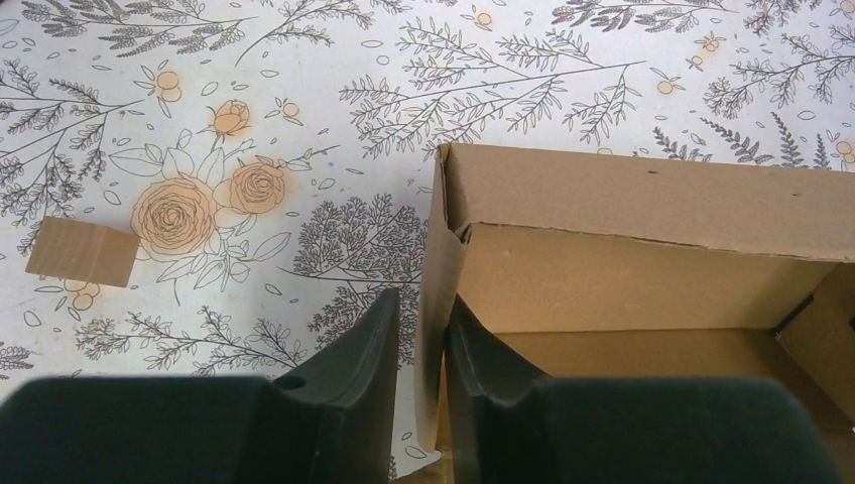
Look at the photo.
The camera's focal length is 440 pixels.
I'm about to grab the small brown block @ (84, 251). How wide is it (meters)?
0.023 meters or so.
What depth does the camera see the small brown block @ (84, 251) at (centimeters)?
Roughly 17.5 centimeters from the viewpoint.
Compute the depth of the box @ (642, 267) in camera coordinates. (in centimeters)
Maybe 17.2 centimeters.
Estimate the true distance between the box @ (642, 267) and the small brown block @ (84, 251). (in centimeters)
roughly 22.6 centimeters
